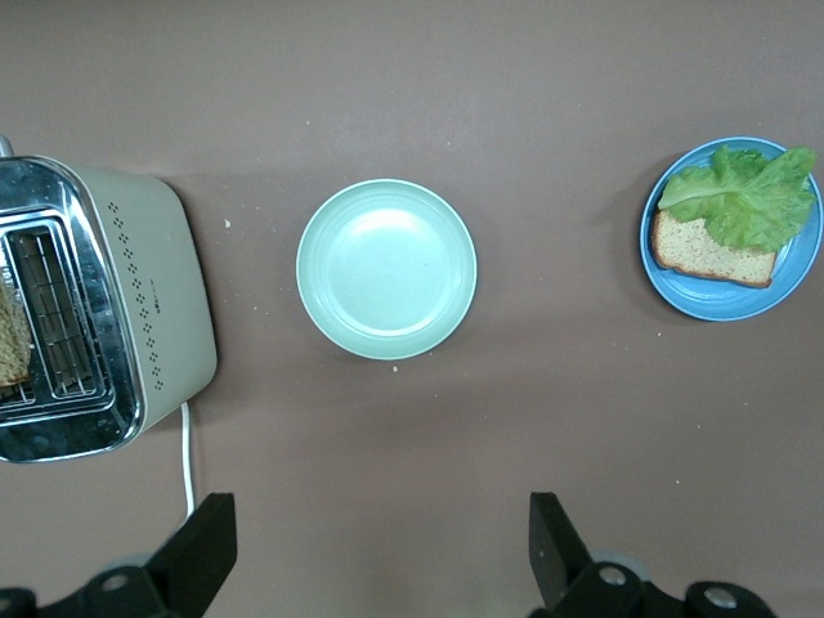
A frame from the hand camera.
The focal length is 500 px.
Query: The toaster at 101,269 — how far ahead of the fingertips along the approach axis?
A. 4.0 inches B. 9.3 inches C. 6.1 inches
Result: B
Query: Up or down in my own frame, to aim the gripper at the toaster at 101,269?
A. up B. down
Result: A
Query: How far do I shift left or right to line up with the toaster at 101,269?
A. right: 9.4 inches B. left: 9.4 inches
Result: B
